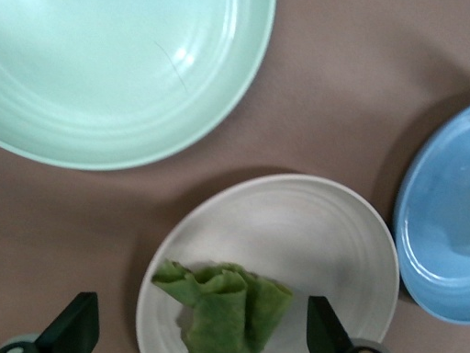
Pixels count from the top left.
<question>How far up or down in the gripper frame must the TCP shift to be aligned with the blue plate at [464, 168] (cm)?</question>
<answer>up: 6</answer>
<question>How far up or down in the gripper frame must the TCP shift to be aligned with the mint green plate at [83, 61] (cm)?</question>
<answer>up: 12</answer>
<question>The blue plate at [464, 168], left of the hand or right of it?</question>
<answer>right</answer>
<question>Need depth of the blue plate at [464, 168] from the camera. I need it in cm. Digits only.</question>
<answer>29</answer>
